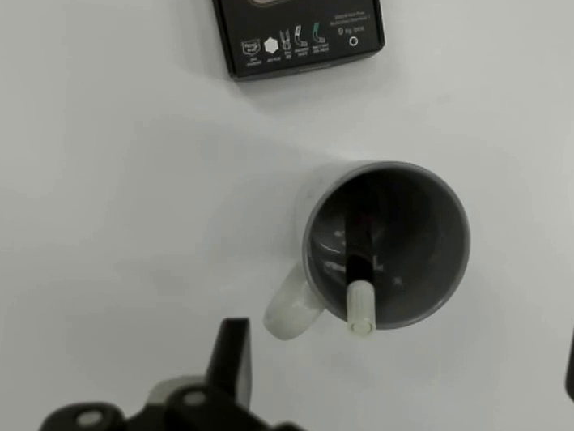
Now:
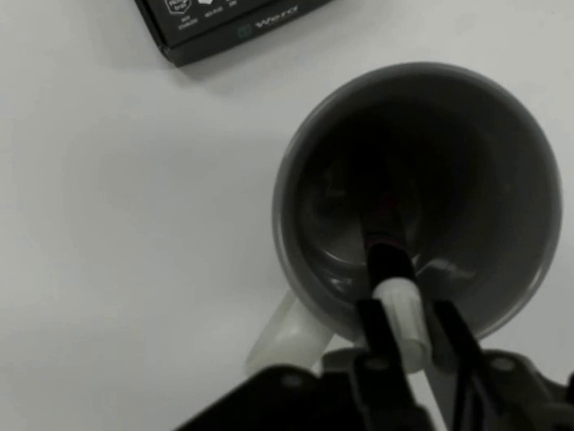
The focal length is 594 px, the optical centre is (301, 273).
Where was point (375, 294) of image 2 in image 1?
[348, 288]
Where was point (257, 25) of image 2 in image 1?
[299, 70]
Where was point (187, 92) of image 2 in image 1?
[237, 102]
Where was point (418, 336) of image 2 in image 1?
[370, 319]
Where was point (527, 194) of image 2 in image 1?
[445, 248]
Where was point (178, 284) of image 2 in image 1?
[200, 237]
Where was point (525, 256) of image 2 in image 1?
[435, 284]
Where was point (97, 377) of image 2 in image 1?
[128, 290]
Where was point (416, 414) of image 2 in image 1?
on the gripper
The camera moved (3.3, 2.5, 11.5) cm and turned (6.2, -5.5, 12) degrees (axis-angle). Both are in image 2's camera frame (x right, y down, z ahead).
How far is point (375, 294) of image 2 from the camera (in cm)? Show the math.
In image 1: (348, 288)
Lens distortion: small
Corrected for the turn = (348, 288) rotated by (-6.2, 5.5, -12) degrees = (415, 337)
Shift in y = 337 - 294 = 43 px
Pixels from centre = 337 - 273 = 64 px
Depth = (focal length · move down - pixels from centre · move ahead) / shift = (594 · 2.5 - 64 · 11.5) / 43 = (1485 - 736) / 43 = 749 / 43 = 17.4 cm
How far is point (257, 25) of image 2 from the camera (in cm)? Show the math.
In image 1: (299, 70)
Lens distortion: small
Corrected for the turn = (299, 70) rotated by (-6.2, 5.5, -12) degrees = (321, 138)
Shift in y = 138 - 25 = 113 px
Pixels from centre = 138 - 273 = -135 px
Depth = (focal length · move down - pixels from centre · move ahead) / shift = (594 · 2.5 - (-135) · 11.5) / 113 = (1485 - (-1552.5)) / 113 = 3037.5 / 113 = 26.9 cm
